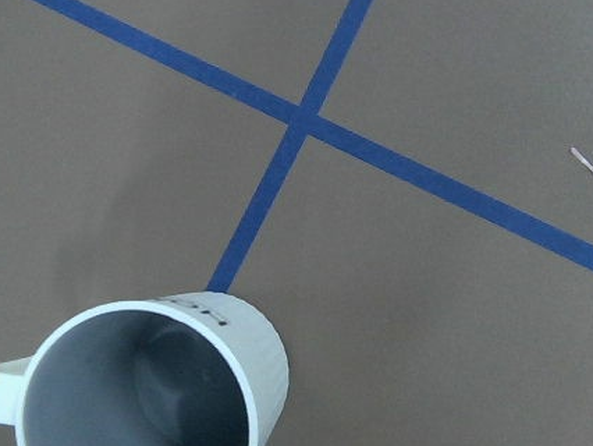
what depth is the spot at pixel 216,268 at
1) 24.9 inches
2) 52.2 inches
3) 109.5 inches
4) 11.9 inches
4
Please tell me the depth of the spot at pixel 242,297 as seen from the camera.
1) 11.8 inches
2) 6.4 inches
1
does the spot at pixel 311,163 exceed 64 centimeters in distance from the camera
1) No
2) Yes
1
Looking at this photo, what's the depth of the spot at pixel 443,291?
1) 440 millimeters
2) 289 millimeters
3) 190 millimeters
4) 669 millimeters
2
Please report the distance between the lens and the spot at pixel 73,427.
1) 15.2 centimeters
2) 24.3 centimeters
2
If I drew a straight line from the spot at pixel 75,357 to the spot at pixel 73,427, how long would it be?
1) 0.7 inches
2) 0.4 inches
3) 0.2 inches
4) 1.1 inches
4
